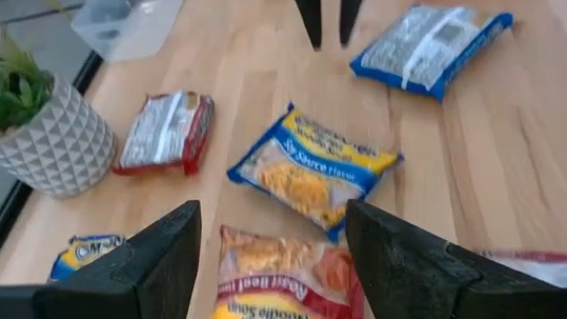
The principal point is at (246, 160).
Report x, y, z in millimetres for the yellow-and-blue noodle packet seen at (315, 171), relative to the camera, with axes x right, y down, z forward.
(65, 10, 326)
